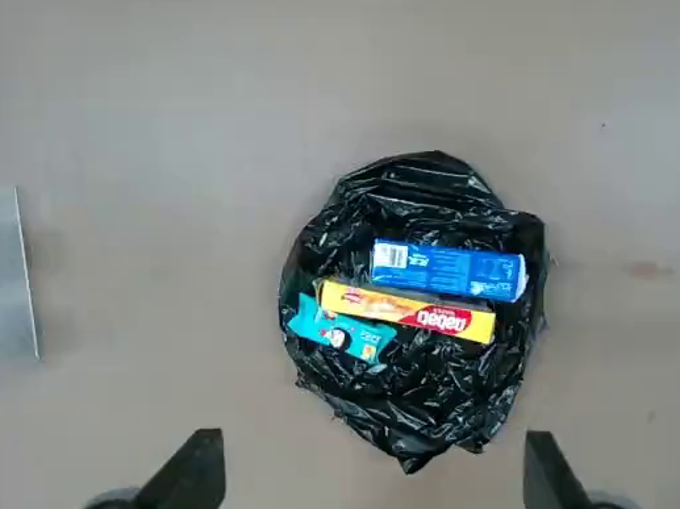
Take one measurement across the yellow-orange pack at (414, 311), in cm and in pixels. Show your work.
True size ≈ 20.4 cm
Endpoints: (317, 293), (493, 327)
Size in pixels = √((493 − 317)² + (327 − 293)²) = 179 px
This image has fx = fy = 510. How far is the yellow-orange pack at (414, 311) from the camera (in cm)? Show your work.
Distance from the camera = focal length × true size ÷ size in pixels = 510 × 20.4 ÷ 179 = 58.1 cm
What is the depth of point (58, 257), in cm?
67.0
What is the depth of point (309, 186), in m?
0.655
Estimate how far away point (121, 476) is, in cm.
71.7
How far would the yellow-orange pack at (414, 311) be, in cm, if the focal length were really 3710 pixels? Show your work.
Distance from the camera = focal length × true size ÷ size in pixels = 3710 × 20.4 ÷ 179 = 422.8 cm
